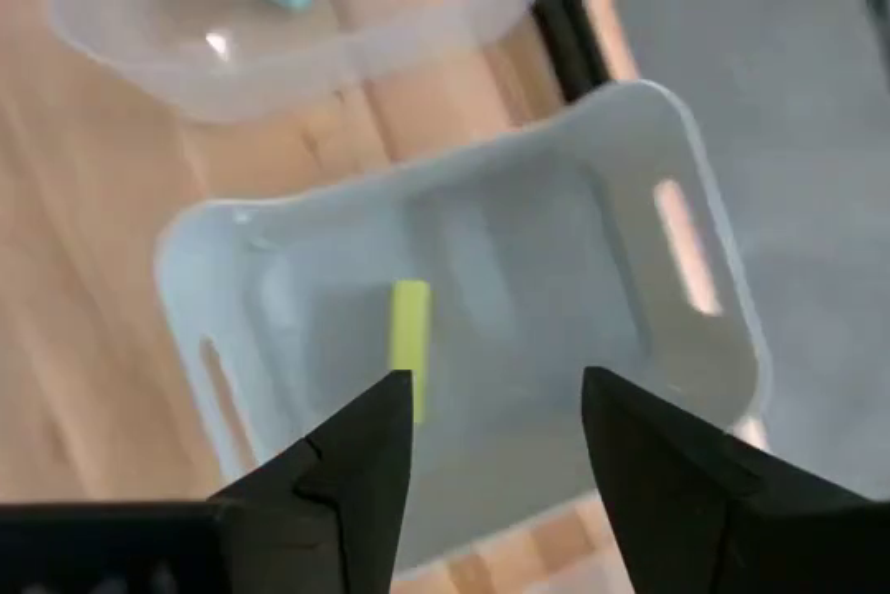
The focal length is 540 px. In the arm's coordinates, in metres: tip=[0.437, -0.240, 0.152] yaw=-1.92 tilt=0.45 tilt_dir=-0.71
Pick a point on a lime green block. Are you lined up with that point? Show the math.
Lime green block: pixel (409, 344)
Spot straight below the gripper: (427, 358)
Gap right in the image ≈ -0.009 m
Gap up in the image ≈ 0.006 m
Image right, in the arm's axes = (cos(yaw), sin(yaw)) = (cos(-1.92), sin(-1.92)) = (-0.342, -0.940)
Image up, in the arm's axes = (-sin(yaw), cos(yaw)) = (0.940, -0.342)
Move = gap right × image right + gap up × image up = -0.009 × (-0.342, -0.940) + 0.006 × (0.940, -0.342) = (0.009, 0.006) m
Goal = tip + move = (0.437, -0.240) + (0.009, 0.006) = (0.446, -0.234) m
Distance to move = √(0.009² + 0.006²) = 0.011 m
Lined up (within 0.02 m)? 0.011 < 0.02, so yes
